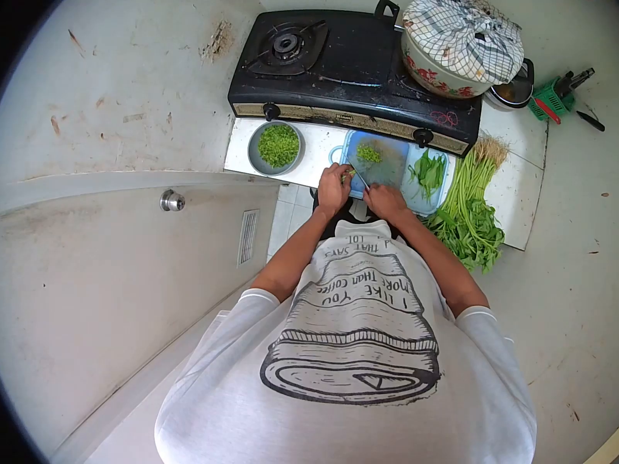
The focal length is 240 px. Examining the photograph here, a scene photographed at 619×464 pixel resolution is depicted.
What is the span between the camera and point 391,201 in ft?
1.785

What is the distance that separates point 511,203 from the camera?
559 mm

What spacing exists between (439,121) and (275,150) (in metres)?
0.457

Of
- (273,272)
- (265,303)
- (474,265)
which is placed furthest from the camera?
(474,265)

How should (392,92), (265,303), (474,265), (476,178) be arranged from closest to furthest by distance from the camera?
1. (265,303)
2. (392,92)
3. (476,178)
4. (474,265)

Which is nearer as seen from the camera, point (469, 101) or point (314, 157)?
point (469, 101)

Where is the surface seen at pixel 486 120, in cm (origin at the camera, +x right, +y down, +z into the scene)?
(53.8, -36.2, 53.0)

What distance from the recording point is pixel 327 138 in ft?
2.190

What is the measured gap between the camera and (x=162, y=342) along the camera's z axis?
2.316 ft

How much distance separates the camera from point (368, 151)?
615mm

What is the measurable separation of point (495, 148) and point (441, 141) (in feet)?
0.624

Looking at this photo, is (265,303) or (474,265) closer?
(265,303)

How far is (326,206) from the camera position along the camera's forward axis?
22.53 inches

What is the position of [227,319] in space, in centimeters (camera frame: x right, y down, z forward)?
(-12.0, 12.3, 31.2)

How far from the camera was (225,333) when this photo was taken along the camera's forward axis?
0.274m

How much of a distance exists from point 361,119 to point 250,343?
562mm

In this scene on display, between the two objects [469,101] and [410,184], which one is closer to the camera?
[469,101]

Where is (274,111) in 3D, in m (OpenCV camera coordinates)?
(-0.113, -0.354, 0.637)

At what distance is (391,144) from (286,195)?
1.054 meters

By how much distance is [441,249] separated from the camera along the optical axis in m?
0.413

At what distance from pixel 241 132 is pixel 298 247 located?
1.623 ft

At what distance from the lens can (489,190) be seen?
57.6cm

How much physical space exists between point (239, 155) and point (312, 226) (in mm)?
415
